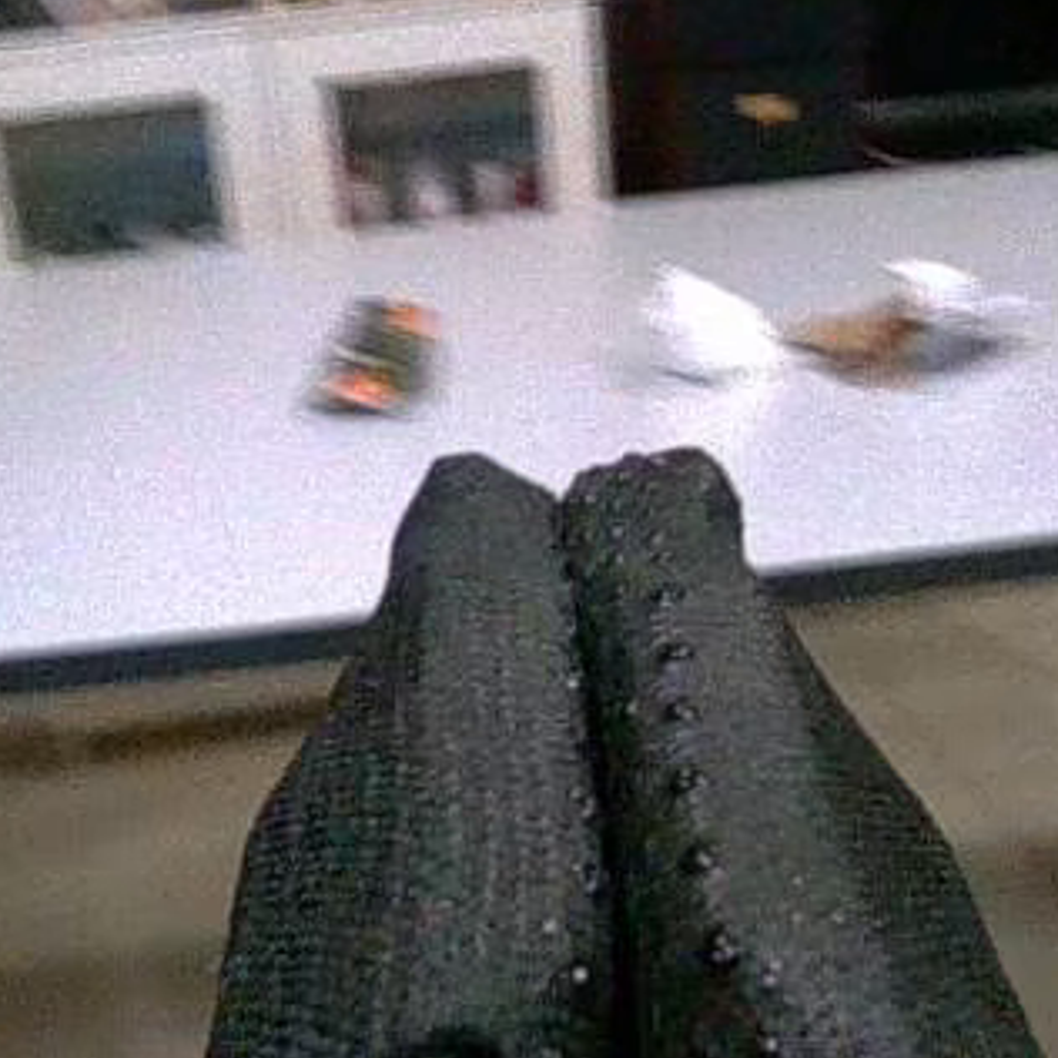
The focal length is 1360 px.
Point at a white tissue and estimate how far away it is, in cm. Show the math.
Pixel: (711, 333)
Edge pixels: (645, 308), (782, 363)
Size in pixels = √((782 - 645)² + (363 - 308)²) = 148 px
Physical size ≈ 7.2 cm
Distance = focal length · physical size / size in pixels = 1360 · 7.2 / 148 = 66.2 cm
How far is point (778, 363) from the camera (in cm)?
66.1
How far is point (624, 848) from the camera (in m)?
0.064
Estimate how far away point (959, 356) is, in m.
0.642
